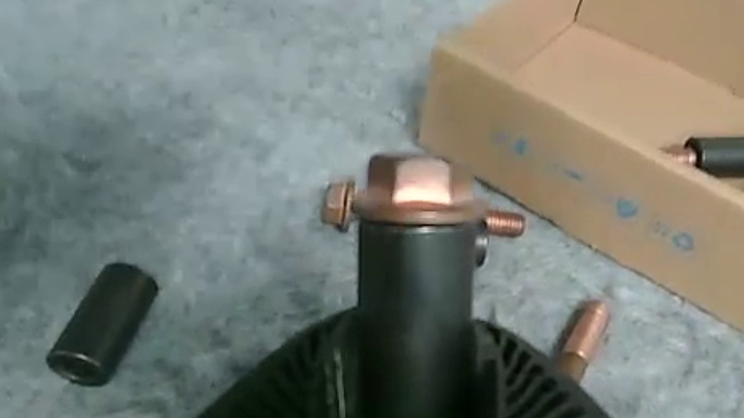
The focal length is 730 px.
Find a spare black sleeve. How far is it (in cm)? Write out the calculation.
Pixel: (102, 320)
Opposite edges: (69, 382), (139, 269)
Span in pixels = √((139 − 69)² + (382 − 269)²) = 133 px
True span ≈ 3.7 cm
Distance = focal length × true span / span in pixels = 730 × 3.7 / 133 = 20.3 cm
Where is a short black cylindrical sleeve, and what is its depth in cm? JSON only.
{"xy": [412, 307], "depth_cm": 10.7}
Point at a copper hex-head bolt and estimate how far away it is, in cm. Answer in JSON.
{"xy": [412, 186], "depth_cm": 10.4}
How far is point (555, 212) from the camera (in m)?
0.276
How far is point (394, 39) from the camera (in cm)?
36.4
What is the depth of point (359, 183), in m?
0.286
